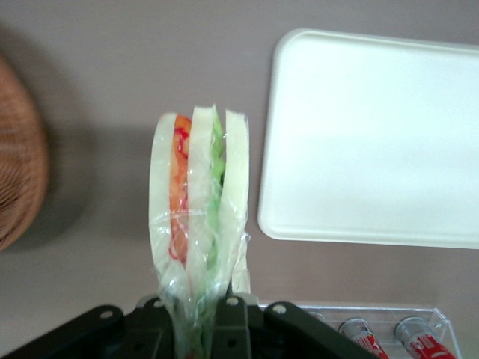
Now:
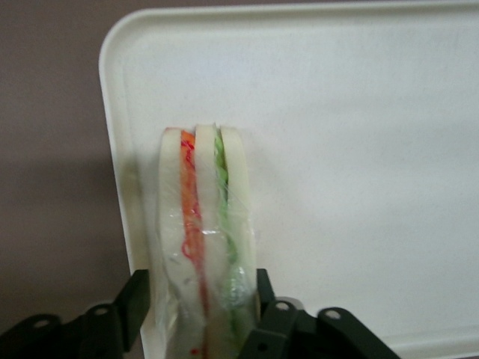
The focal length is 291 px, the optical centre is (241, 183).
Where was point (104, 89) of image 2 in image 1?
[273, 66]
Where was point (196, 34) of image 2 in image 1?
[326, 45]
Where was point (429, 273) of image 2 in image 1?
[418, 198]
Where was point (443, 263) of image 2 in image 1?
[427, 194]
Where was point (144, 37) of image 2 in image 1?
[299, 42]
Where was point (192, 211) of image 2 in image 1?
moved
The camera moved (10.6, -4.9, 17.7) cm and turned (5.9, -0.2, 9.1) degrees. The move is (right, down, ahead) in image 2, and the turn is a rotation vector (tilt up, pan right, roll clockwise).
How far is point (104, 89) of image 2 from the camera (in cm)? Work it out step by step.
Same point in image 1: (273, 66)
Lens distortion: small
Without the rotation = (273, 66) rotated by (-5.9, 0.2, -9.1) degrees = (257, 96)
Disparity in x = 257 - 104 = 153 px
Pixels from centre = 257 - 241 = 16 px
Depth = (focal length * move right - pixels from centre * move ahead) / disparity = (291 * 10.6 - 16 * 17.7) / 153 = (3084.6 - 283.2) / 153 = 2801.4 / 153 = 18.3 cm
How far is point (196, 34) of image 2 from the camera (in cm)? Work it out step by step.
Same point in image 1: (326, 45)
Lens distortion: small
Without the rotation = (326, 45) rotated by (-5.9, 0.2, -9.1) degrees = (304, 69)
Disparity in x = 304 - 196 = 108 px
Pixels from centre = 304 - 241 = 63 px
Depth = (focal length * move right - pixels from centre * move ahead) / disparity = (291 * 10.6 - 63 * 17.7) / 108 = (3084.6 - 1115.1) / 108 = 1969.5 / 108 = 18.2 cm
